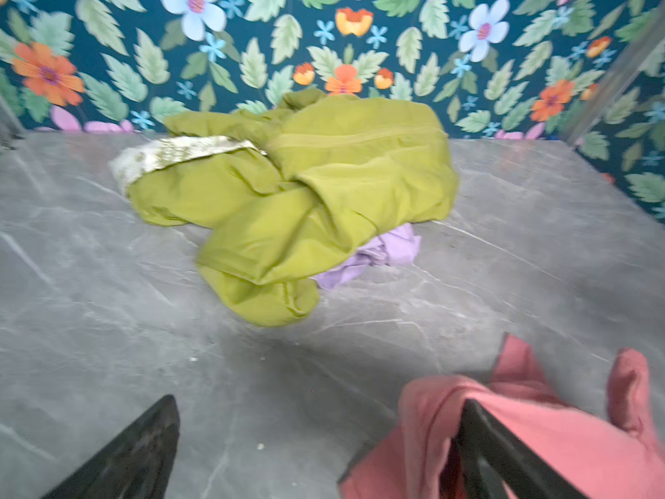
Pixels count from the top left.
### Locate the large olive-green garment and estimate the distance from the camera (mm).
(x=325, y=181), 288 millimeters

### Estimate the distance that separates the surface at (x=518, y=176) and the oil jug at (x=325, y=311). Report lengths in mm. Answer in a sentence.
This image doesn't seem to have an oil jug in it.

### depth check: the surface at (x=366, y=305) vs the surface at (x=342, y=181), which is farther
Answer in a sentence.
I'd go with the surface at (x=366, y=305).

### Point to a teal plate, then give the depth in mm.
I can't see the teal plate here.

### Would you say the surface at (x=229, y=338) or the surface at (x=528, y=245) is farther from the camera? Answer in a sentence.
The surface at (x=528, y=245) is more distant.

